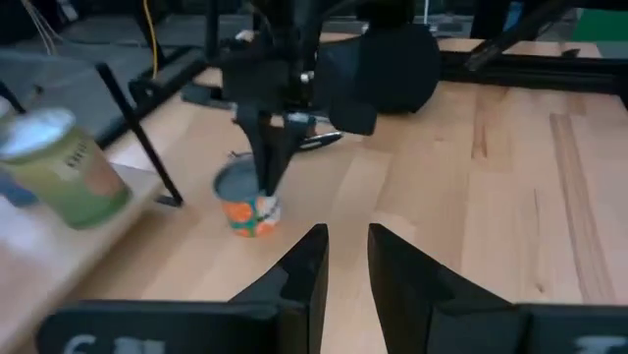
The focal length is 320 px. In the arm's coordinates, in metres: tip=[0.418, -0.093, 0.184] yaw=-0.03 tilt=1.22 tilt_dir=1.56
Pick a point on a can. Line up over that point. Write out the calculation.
Can: pixel (251, 207)
Spot straight below the gripper: below the picture
Error right in the picture ≈ -0.081 m
Error up in the picture ≈ 0.153 m
Picture right, in the arm's axes = (cos(yaw), sin(yaw)) = (cos(-0.03), sin(-0.03)) = (1.000, -0.030)
Picture up, in the arm's axes = (-sin(yaw), cos(yaw)) = (0.030, 1.000)
Move = error right · picture right + error up · picture up = -0.081 · (1.000, -0.030) + 0.153 · (0.030, 1.000) = (-0.076, 0.155) m
Goal = tip + move = (0.418, -0.093) + (-0.076, 0.155) = (0.342, 0.062) m
Length of the move = √((-0.076)² + 0.155²) = 0.173 m
Already lined up (within 0.02 m)? 0.173 ≥ 0.02, so no
